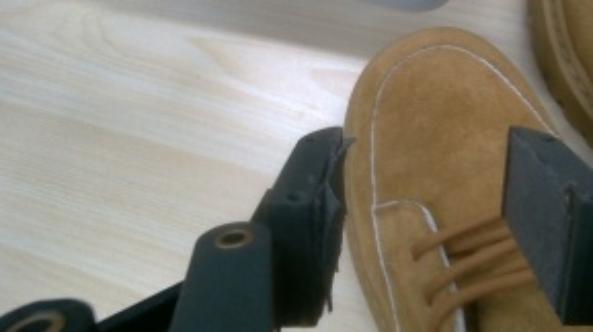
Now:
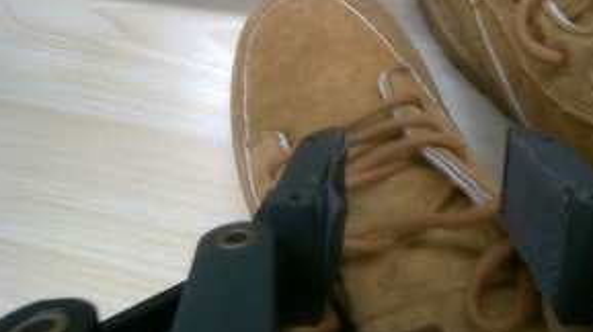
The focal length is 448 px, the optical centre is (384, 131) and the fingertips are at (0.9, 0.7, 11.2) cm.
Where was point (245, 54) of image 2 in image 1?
[372, 109]
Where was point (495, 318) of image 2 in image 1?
out of view
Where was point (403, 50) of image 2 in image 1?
[545, 116]
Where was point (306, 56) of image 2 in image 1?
[449, 120]
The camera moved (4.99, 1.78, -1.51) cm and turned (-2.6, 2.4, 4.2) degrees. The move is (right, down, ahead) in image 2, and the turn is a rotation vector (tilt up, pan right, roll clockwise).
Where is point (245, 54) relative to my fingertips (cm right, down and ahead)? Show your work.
In image 1: (372, 109)
Lens distortion: small
Corrected for the turn = (372, 109) rotated by (2.6, -2.4, -4.2) degrees = (351, 90)
Parallax in x = 351 - 245 = 106 px
Pixels from centre = 351 - 384 = -33 px
Depth = (focal length * move right - pixels from centre * move ahead) / parallax = (448 * 4.99 - (-33) * (-1.51)) / 106 = (2235.52 - 49.83) / 106 = 2185.69 / 106 = 20.6 cm
Right of the camera = (x - centre x) * depth / focal length = (245 - 384) * 20.6 / 448 = -6.4 cm
Down from the camera = (y - centre y) * depth / focal length = (54 - 131) * 20.6 / 448 = -3.5 cm
From the fingertips = (right, down, depth) - fingertips = (-6.4, -3.5, 20.6) - (0.9, 0.7, 11.2) = (-7.3, -4.2, 9.4) cm
Is that point where the fingertips would close? no
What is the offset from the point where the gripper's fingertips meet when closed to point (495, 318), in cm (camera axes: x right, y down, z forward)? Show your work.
In image 1: out of view, so can't triangulate
Depth by eye ≈ 12.9 cm
Right of the camera = (x - centre x) * depth / focal length = (495 - 384) * 12.9 / 448 = 3.2 cm
Down from the camera = (y - centre y) * depth / focal length = (318 - 131) * 12.9 / 448 = 5.4 cm
From the fingertips = (right, down, depth) - fingertips = (3.2, 5.4, 12.9) - (0.9, 0.7, 11.2) = (2.3, 4.7, 1.7) cm
Is that point where the fingertips would close? no
